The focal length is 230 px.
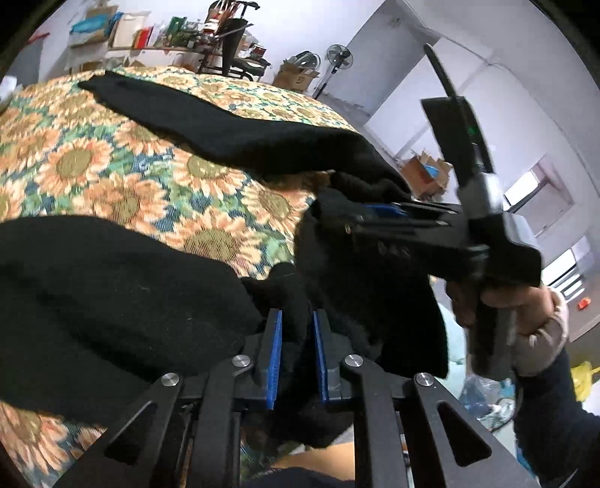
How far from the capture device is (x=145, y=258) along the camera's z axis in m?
0.097

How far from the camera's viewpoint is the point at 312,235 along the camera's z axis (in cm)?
18.0

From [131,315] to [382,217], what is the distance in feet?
0.551

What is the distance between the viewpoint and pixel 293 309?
122mm

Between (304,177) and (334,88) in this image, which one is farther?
(334,88)

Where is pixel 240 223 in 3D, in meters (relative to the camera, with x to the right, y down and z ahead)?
(-0.040, -0.024, 0.158)

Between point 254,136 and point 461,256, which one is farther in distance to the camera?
point 254,136

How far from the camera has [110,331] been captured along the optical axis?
0.074 meters

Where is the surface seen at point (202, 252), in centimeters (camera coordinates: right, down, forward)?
(-5.7, -0.3, 13.1)

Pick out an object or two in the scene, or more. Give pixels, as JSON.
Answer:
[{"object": "windows", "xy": [540, 191]}]

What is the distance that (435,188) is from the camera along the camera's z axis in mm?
2430

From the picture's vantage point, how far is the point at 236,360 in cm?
6.7

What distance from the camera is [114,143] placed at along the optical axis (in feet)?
0.434

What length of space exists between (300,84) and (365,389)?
2.841m

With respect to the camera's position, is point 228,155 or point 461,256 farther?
point 228,155

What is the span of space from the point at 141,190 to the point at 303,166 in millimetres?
155

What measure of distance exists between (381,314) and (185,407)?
0.464 feet

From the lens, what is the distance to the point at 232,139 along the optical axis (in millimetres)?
184
